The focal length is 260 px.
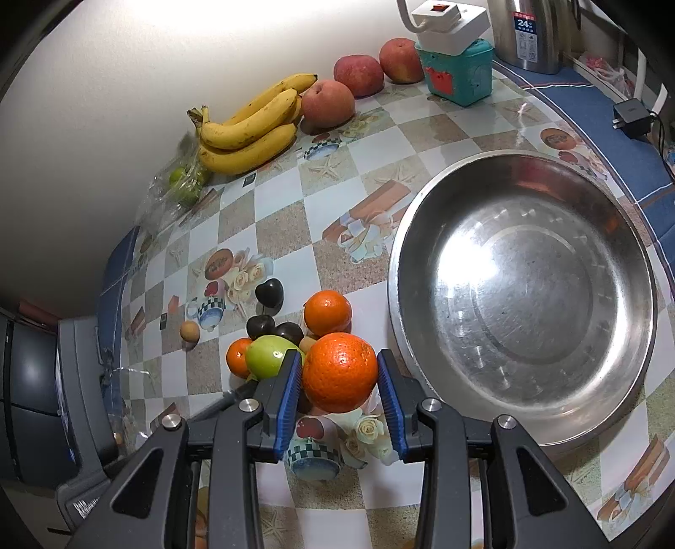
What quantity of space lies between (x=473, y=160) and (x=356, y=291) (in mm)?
154

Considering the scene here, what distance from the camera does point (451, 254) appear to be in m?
0.194

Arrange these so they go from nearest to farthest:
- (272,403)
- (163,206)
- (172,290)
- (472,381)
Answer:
1. (272,403)
2. (472,381)
3. (172,290)
4. (163,206)

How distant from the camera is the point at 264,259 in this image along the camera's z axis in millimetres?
273

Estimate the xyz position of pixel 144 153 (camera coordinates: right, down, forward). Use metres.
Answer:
(-0.409, -0.292, 0.380)

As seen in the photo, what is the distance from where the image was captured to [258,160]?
0.326 m

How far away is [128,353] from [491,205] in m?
0.577

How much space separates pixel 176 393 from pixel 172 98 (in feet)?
1.627

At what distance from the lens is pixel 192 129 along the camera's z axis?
0.376 metres

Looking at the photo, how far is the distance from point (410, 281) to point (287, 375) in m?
0.119

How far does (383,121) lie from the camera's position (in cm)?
27.3

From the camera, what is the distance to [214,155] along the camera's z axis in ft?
1.090

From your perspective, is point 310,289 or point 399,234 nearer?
point 399,234

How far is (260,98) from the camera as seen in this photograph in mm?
300

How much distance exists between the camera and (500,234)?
0.598ft

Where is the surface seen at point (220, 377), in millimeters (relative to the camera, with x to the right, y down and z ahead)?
(-125, 94, 249)

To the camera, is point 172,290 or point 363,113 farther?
point 172,290

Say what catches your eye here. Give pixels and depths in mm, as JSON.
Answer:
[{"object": "small tan round fruit", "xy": [190, 332], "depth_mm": 266}, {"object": "green fruit", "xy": [270, 357], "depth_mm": 173}, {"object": "steel basin", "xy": [405, 237], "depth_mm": 182}]
